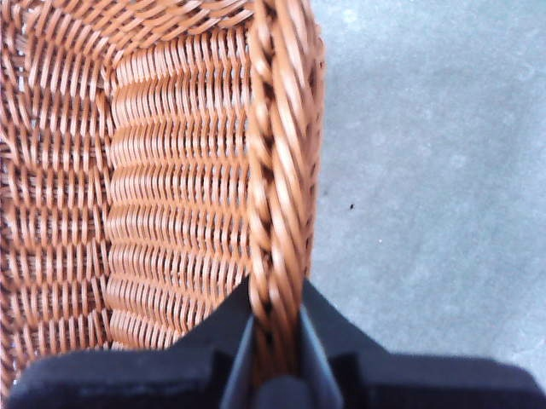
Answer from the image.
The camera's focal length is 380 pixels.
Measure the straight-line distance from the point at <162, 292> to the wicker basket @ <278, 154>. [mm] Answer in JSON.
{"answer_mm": 135}

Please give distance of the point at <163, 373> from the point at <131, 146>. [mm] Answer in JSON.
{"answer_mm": 189}

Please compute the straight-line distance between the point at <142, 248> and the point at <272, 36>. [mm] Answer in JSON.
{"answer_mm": 154}

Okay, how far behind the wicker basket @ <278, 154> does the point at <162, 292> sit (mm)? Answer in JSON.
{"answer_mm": 106}

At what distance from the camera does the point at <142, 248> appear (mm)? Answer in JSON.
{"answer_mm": 213}

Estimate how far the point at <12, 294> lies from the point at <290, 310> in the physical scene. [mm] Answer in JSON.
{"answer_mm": 180}

